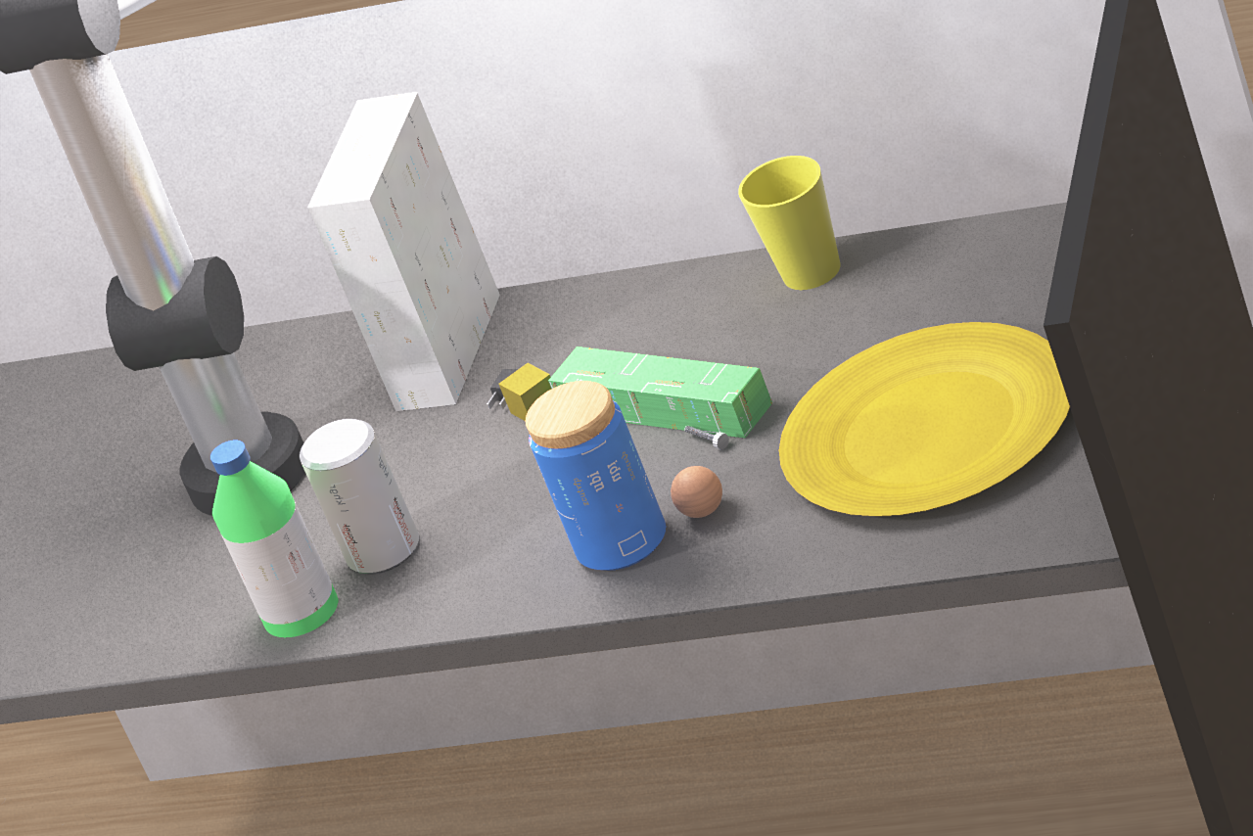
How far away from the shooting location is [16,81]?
4468 millimetres

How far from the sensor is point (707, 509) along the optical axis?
3.83 meters

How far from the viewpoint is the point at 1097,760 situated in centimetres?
457.4

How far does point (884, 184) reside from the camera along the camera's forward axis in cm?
435.3

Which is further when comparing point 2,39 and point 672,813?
point 672,813

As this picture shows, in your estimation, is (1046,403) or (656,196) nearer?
(1046,403)

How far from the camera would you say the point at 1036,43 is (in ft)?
13.85

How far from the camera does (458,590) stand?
12.728 feet

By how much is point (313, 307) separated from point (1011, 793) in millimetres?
834

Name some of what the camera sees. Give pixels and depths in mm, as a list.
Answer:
- bottle (270,545): 3847 mm
- can (359,496): 3884 mm

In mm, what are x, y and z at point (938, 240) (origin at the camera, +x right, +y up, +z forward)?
(272, 155, 4068)

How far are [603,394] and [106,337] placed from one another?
1008 millimetres

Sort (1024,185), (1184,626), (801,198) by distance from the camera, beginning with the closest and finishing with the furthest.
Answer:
(1184,626)
(801,198)
(1024,185)

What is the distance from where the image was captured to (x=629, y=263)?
4.47 metres

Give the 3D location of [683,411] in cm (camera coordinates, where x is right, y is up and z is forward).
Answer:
(4.8, 0.5, 394.3)

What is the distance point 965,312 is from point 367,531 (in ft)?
1.78

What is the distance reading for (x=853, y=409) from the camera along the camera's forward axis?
3897mm

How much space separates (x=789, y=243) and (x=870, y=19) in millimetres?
305
